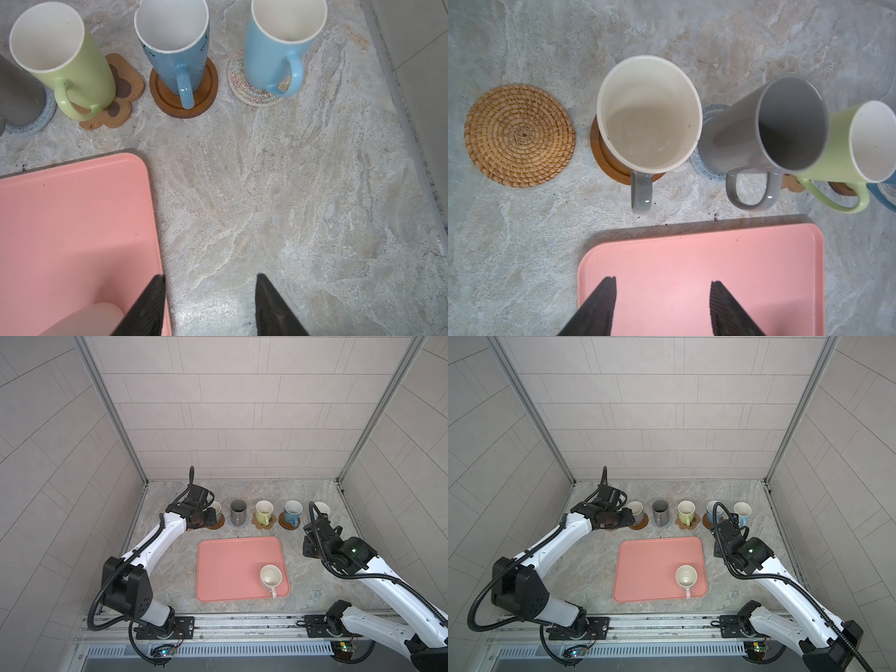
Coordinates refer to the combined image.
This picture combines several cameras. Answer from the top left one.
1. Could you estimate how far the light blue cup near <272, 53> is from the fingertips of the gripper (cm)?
Around 23.6 cm, I'd say.
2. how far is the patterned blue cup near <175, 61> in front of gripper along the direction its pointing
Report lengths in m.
Looks like 0.185 m.
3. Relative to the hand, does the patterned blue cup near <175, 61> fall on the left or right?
The patterned blue cup near <175, 61>? left.
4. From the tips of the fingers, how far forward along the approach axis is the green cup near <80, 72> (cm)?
Around 19.2 cm forward.
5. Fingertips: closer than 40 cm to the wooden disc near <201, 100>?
Yes
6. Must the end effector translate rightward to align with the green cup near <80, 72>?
No
